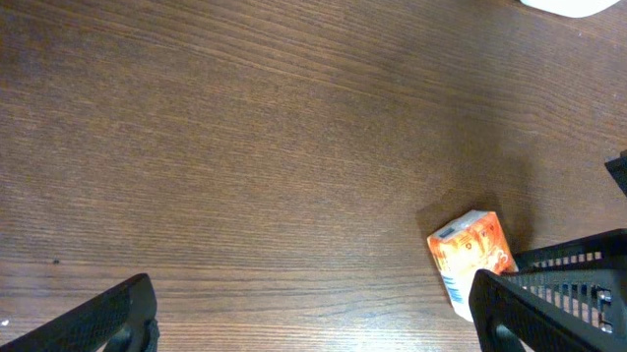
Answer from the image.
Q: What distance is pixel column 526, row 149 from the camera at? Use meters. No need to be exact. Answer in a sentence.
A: The depth of pixel column 526, row 149 is 0.29 m.
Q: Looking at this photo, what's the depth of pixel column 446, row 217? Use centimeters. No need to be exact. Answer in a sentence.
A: Pixel column 446, row 217 is at a depth of 26 cm.
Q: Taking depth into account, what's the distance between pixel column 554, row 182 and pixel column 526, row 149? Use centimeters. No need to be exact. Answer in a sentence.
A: distance from pixel column 554, row 182 to pixel column 526, row 149 is roughly 5 cm
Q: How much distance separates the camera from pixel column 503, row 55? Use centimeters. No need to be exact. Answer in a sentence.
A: Pixel column 503, row 55 is at a depth of 28 cm.
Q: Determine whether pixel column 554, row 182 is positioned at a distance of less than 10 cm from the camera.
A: Nope
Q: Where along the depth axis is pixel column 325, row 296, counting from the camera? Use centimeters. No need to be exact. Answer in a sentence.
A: The distance from the camera to pixel column 325, row 296 is 24 cm.
